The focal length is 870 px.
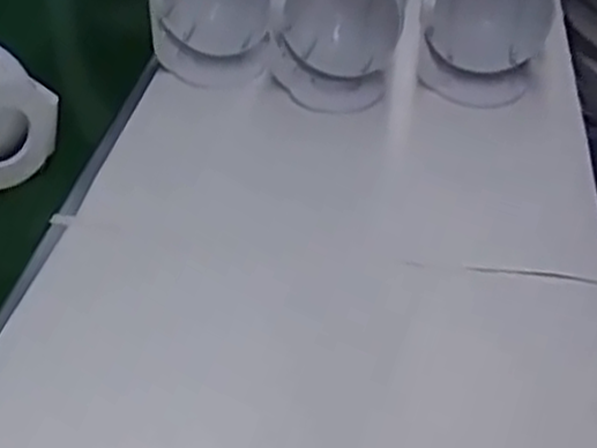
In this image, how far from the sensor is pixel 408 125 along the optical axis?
0.73 m

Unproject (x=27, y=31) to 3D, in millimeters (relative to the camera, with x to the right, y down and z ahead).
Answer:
(-487, -344, 1527)

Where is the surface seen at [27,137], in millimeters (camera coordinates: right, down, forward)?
(-206, -65, 652)

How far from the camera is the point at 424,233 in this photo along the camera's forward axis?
0.72 meters

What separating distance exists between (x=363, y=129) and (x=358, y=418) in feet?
0.77

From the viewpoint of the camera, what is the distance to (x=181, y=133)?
0.72m

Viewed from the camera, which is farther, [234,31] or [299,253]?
[234,31]

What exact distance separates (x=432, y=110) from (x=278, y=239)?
18.7 centimetres

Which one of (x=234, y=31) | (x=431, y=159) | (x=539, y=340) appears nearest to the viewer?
(x=539, y=340)

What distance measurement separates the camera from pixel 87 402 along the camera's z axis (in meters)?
0.71

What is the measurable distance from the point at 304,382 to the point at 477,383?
13.7cm

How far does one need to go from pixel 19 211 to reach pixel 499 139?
1.334ft

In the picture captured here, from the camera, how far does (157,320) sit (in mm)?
693

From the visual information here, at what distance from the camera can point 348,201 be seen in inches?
28.46

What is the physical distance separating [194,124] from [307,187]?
0.11m

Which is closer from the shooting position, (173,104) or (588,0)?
(173,104)

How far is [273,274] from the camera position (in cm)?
65.4

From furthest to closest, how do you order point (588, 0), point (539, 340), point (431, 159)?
point (588, 0) → point (431, 159) → point (539, 340)

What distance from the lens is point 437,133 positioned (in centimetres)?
72.9

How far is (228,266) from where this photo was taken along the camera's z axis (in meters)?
0.66

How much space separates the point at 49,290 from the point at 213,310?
0.13m

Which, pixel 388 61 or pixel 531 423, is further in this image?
pixel 388 61

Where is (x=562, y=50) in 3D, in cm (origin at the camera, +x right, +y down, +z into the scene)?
(22.5, -14.8, 73.7)
